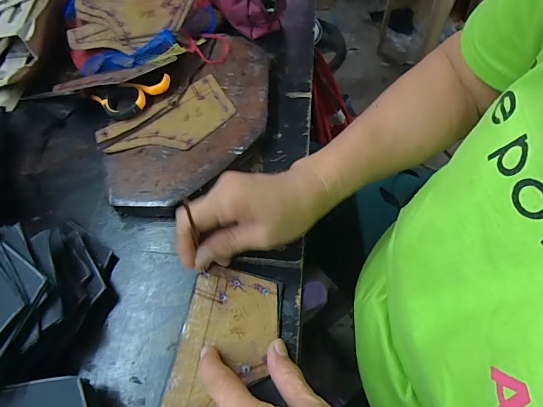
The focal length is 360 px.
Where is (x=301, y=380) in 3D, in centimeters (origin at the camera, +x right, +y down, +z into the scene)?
(2.0, 12.1, 24.3)

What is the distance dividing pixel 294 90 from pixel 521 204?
12.07 inches

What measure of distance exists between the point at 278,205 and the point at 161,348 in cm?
14.7

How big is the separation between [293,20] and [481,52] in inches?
12.55

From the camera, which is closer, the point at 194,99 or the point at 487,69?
the point at 487,69

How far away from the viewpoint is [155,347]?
0.28 metres

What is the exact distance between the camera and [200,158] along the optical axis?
36.4cm

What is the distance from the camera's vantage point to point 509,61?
0.25m

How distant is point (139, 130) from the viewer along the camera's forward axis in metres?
0.39

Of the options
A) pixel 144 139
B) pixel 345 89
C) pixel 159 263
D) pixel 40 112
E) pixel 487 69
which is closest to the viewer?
pixel 487 69

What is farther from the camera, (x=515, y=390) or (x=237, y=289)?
(x=237, y=289)

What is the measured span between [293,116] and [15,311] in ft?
1.04

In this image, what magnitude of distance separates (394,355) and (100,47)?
0.47m

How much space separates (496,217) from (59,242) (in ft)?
1.07

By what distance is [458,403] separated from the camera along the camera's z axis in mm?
212

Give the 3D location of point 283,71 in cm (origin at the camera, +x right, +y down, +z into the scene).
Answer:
(1.5, -16.9, 45.5)

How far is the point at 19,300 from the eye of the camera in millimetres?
248

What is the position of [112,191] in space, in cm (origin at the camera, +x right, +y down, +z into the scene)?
(-15.7, -1.2, 35.0)

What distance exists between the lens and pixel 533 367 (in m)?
0.16

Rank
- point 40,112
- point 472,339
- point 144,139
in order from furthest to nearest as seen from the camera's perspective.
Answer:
point 40,112
point 144,139
point 472,339

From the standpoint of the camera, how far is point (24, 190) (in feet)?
1.23

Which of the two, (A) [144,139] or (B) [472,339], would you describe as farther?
(A) [144,139]

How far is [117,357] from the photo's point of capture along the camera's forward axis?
284 millimetres
